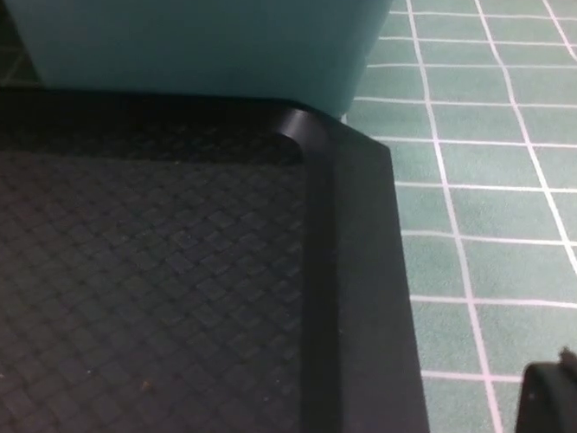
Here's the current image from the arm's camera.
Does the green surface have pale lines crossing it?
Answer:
Yes, in a grid pattern.
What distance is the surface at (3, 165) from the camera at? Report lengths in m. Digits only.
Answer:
0.400
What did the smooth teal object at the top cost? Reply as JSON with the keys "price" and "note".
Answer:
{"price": null, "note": "The photo can't show what it cost."}
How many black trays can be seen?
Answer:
One black tray can be seen.
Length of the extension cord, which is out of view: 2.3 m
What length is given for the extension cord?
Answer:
2.3 m
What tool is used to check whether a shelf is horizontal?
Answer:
A spirit level.
